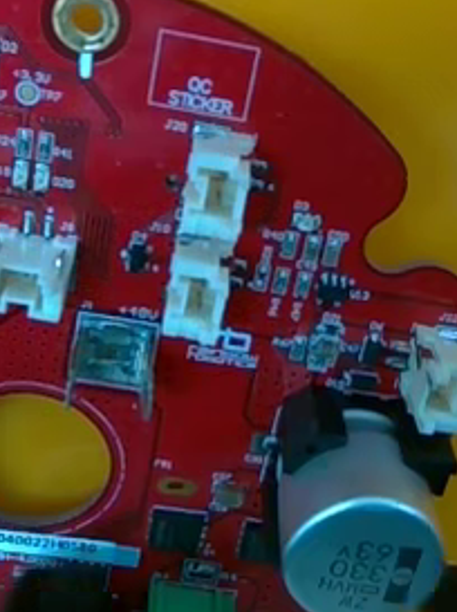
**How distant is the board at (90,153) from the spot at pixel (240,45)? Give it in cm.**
1.7

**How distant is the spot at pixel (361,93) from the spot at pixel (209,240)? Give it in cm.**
2.6

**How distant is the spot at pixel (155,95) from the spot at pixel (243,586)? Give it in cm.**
5.7

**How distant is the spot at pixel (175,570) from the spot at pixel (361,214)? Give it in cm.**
4.6

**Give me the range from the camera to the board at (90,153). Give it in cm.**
8.2

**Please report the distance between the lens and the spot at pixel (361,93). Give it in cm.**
9.5

